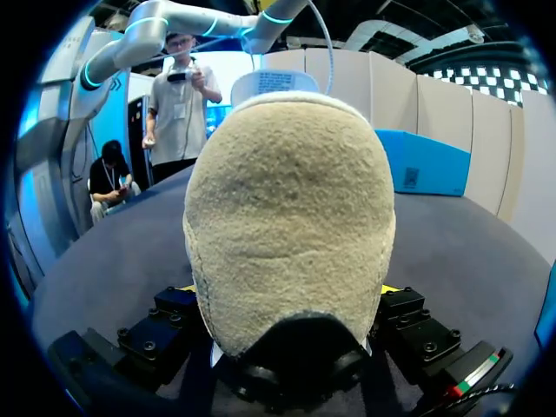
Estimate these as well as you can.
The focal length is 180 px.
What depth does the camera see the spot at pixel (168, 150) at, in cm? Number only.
84.0
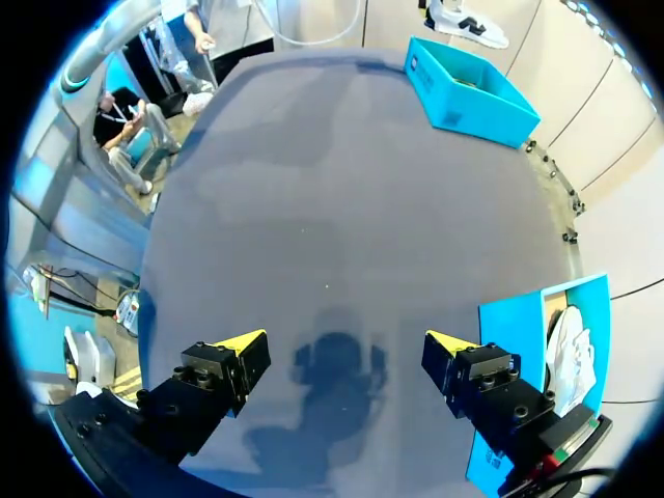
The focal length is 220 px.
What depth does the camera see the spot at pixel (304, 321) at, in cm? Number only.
29.8
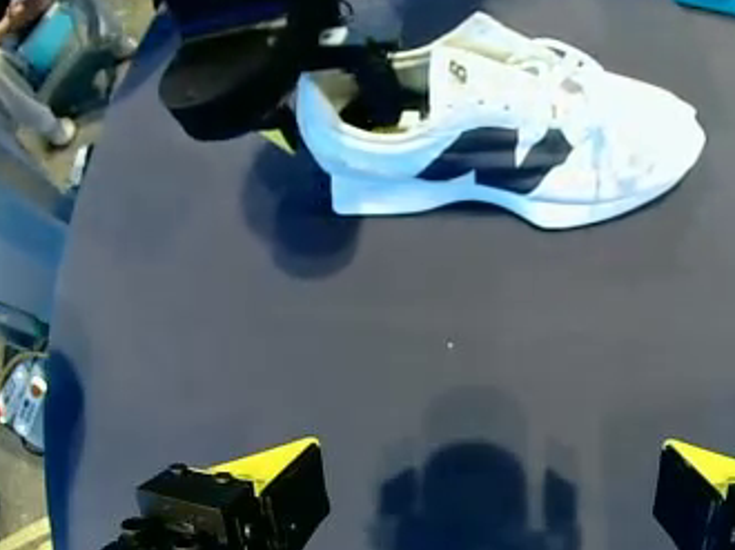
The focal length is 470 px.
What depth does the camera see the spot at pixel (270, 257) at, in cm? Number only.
36.2
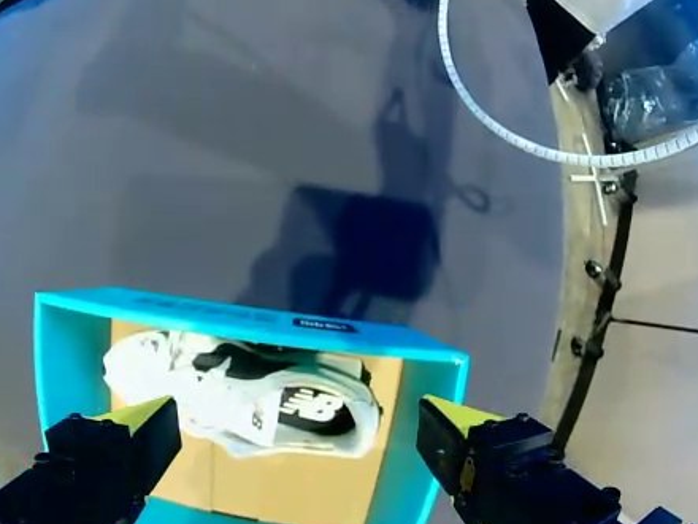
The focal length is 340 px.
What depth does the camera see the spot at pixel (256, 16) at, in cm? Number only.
37.7
